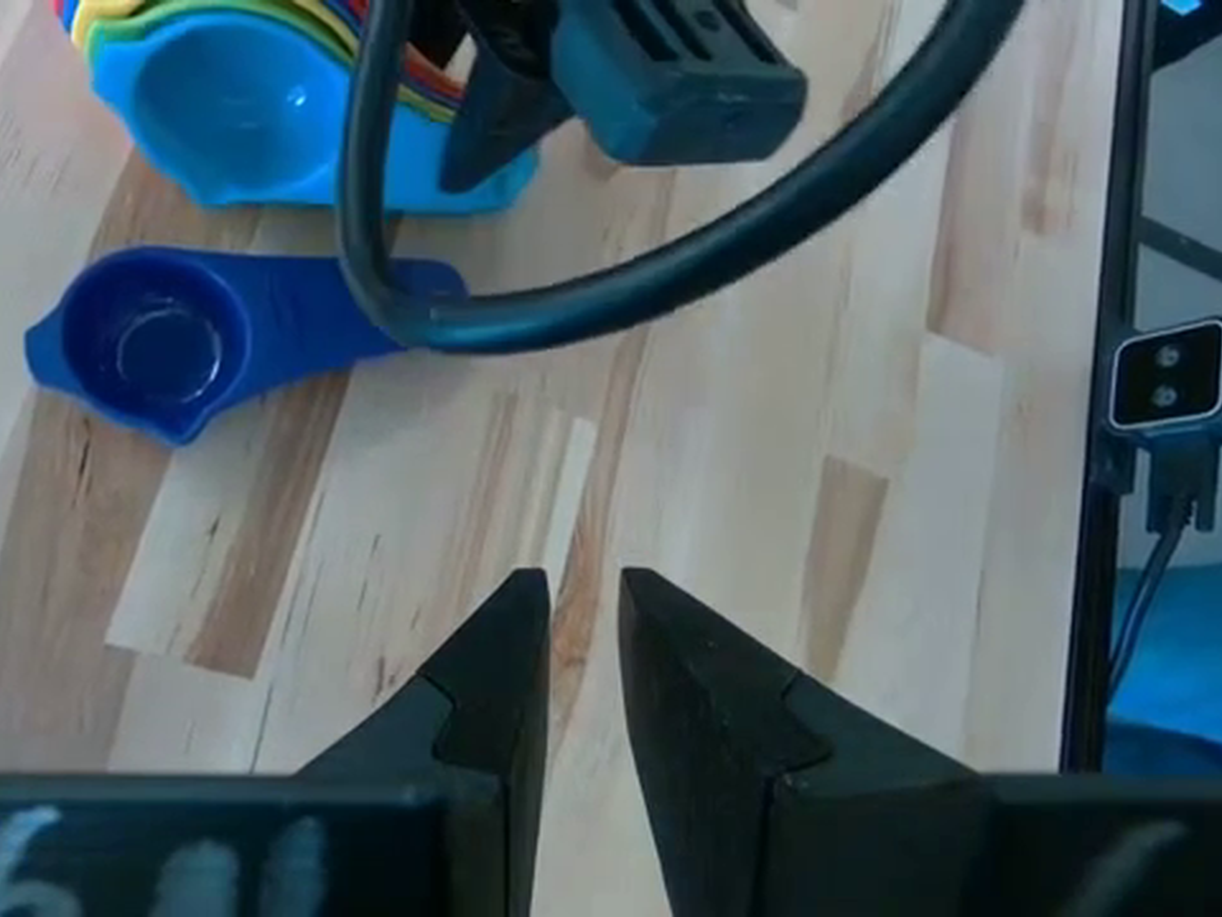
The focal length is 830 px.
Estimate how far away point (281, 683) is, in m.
0.251
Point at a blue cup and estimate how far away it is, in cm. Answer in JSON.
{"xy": [182, 329], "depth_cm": 24.3}
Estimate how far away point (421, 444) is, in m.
0.276
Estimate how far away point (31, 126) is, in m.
0.256
